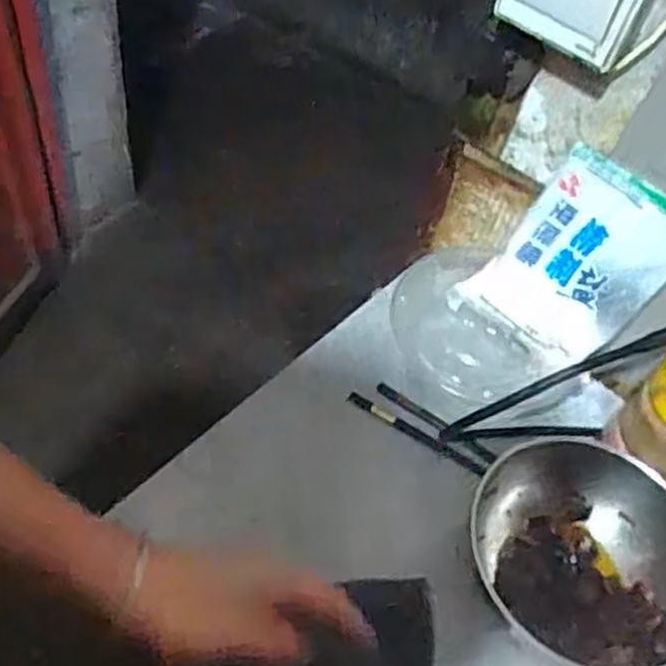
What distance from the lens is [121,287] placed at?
4.826 ft

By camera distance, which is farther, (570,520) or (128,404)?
(128,404)

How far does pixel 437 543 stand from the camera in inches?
23.08

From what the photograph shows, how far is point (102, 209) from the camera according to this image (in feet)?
4.862

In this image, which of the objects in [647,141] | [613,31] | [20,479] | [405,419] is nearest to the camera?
[20,479]

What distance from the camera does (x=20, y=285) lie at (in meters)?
1.414

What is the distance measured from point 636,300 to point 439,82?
222 millimetres

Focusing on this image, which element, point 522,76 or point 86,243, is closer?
point 522,76

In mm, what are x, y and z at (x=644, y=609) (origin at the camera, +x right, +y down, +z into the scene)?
(194, 172, 523)

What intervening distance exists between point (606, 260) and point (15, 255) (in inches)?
43.52

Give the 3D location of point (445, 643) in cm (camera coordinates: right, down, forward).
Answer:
(7.5, 20.9, 55.2)

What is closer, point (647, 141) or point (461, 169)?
point (647, 141)

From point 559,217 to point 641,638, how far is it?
27.0cm

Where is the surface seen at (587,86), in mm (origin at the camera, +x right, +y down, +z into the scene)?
(172, -169, 542)

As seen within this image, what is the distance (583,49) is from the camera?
19.26 inches

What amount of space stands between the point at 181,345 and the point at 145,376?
0.085 m

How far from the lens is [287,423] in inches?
24.65

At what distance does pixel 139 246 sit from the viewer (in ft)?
4.844

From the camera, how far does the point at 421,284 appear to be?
62.1 centimetres

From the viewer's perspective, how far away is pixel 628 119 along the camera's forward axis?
1.758ft

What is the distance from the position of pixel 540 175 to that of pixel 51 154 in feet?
3.402

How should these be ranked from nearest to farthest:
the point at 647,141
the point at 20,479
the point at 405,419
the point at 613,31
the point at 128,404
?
the point at 20,479 → the point at 613,31 → the point at 647,141 → the point at 405,419 → the point at 128,404

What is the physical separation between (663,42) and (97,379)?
114.4 centimetres
